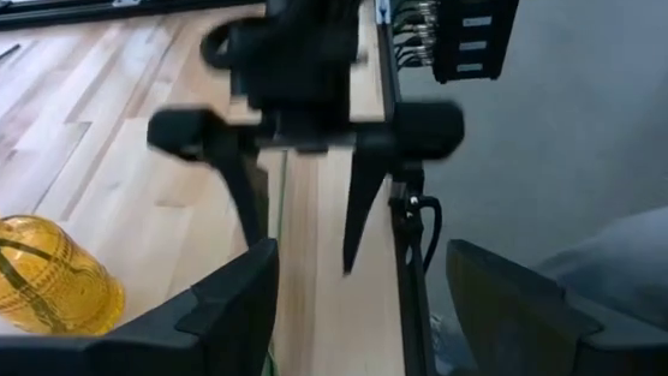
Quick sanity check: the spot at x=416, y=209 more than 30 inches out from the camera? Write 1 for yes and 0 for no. 0
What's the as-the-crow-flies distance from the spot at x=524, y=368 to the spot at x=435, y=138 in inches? 5.9 inches
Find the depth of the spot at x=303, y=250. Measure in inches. 12.9 inches
